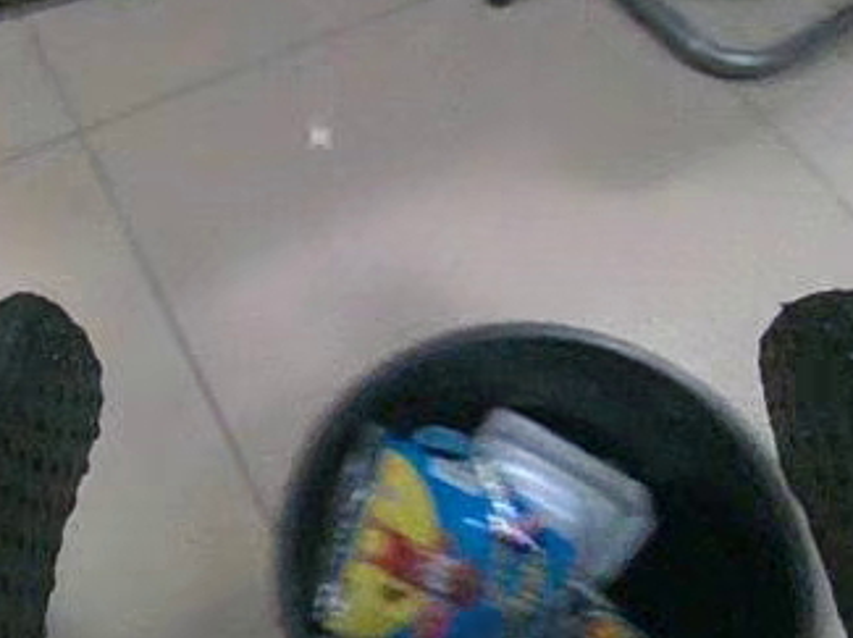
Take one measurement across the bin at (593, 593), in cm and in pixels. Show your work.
Real span ≈ 23.7 cm
Endpoints: (279, 593), (807, 593)
Span in the image = 807 − 279 = 528 px
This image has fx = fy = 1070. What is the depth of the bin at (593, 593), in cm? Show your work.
Distance = focal length × real span / span in the image = 1070 × 23.7 / 528 = 48.0 cm
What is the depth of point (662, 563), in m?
0.586
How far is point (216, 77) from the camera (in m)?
0.977
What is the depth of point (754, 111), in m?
0.946
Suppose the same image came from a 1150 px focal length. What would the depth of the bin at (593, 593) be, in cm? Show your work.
Distance = focal length × real span / span in the image = 1150 × 23.7 / 528 = 51.6 cm
